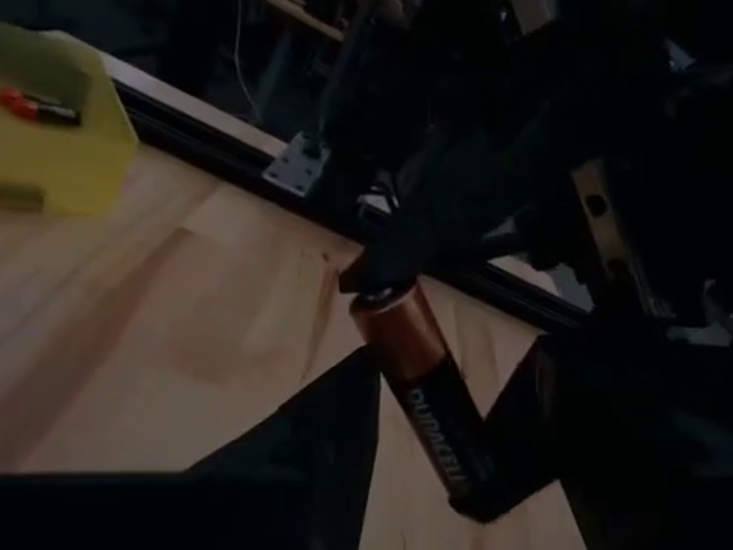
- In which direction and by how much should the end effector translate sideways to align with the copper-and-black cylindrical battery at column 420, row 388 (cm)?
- Left 0.9 centimetres.
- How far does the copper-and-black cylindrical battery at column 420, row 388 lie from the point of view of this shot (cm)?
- Roughly 9.3 centimetres.
